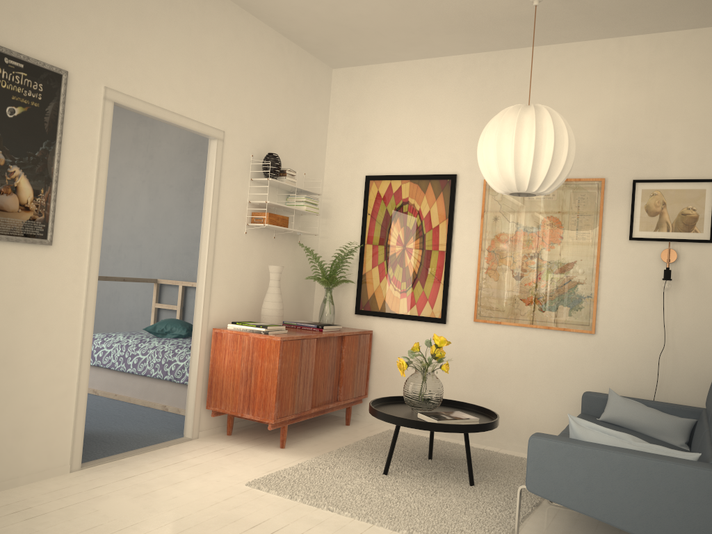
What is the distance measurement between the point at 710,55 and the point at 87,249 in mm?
3927

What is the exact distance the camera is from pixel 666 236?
13.0 feet

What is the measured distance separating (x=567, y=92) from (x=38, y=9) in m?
3.30

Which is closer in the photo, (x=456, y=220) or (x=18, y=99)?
(x=18, y=99)

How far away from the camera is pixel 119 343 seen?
5.05m

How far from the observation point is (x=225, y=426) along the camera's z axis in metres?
4.28

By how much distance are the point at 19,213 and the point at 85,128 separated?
582 millimetres

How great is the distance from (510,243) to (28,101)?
10.3 ft

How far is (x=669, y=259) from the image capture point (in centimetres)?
392

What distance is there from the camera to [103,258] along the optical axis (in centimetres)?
648

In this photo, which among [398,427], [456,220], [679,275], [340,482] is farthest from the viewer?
[456,220]

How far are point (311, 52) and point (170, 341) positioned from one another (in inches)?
101

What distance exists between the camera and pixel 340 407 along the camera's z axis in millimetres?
4570

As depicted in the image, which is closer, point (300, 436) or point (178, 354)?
point (300, 436)

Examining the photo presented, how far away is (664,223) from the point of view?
13.0 feet

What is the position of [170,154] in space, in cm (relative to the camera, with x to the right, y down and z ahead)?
(-184, -107, 611)

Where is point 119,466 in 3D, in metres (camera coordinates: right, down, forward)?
(-1.29, 1.11, 3.37)

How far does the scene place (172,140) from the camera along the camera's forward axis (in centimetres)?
611

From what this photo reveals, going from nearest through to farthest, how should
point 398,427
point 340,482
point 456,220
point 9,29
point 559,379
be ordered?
1. point 9,29
2. point 340,482
3. point 398,427
4. point 559,379
5. point 456,220

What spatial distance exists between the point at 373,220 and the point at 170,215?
7.39 ft

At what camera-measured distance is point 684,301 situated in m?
3.90

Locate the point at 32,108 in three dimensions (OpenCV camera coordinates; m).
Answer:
(-1.52, -0.73, 2.90)

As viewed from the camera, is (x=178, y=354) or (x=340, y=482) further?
(x=178, y=354)
